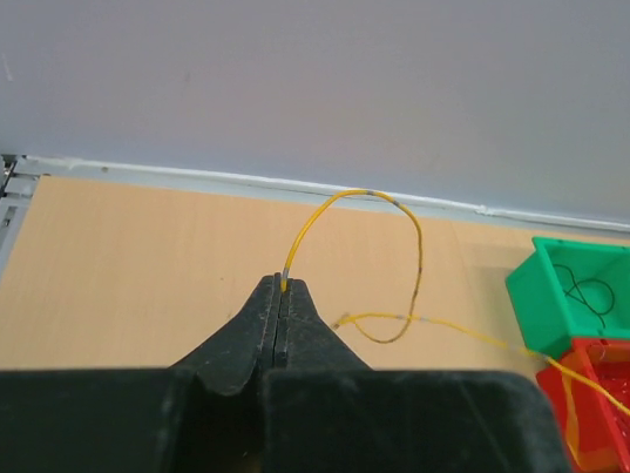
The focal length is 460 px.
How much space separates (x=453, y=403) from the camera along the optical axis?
3.3 cm

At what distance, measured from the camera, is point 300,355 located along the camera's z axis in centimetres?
8.4

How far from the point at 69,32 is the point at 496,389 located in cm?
48.2

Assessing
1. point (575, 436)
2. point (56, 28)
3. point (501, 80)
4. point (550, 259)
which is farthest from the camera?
point (550, 259)

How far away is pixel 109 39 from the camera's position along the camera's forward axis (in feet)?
1.36

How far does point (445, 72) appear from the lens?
18.41 inches

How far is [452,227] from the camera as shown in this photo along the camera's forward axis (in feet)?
1.98

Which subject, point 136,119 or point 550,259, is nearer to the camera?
point 136,119

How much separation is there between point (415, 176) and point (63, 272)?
42.2 centimetres

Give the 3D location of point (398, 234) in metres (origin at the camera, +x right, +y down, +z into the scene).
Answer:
(0.103, -0.003, 0.574)

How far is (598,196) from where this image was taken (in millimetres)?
649

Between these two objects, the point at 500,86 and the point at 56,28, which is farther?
the point at 500,86

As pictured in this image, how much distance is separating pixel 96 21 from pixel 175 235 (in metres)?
0.22

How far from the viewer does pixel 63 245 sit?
45.5 centimetres

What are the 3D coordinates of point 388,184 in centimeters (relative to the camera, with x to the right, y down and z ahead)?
(9.7, -6.8, 60.6)

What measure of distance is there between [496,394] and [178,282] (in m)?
0.46

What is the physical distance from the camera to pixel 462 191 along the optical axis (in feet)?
2.05

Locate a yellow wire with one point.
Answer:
(420,248)
